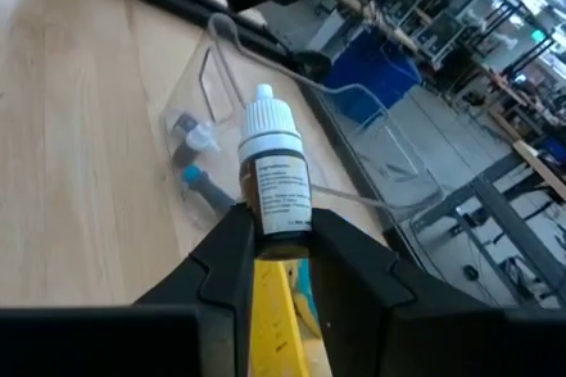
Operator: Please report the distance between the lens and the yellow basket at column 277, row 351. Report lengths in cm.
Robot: 24.9 centimetres
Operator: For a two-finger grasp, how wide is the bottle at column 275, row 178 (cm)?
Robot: 1.6 centimetres
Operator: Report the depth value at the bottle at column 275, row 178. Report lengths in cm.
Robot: 9.7 centimetres
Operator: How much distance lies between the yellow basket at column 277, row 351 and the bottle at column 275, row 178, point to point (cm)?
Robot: 19.1 centimetres
